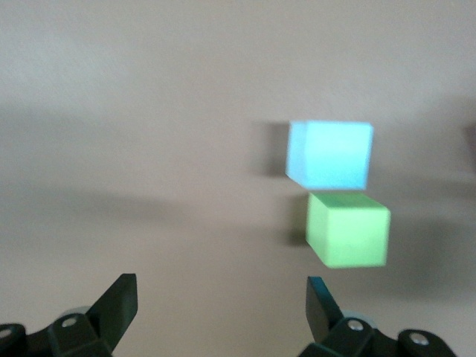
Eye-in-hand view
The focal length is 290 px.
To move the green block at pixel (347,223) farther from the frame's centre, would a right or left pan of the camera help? left
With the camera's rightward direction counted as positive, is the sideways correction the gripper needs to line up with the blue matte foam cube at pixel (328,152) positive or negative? positive
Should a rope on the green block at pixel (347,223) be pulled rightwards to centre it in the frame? no
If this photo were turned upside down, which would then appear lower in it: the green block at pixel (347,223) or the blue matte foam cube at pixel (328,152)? the blue matte foam cube
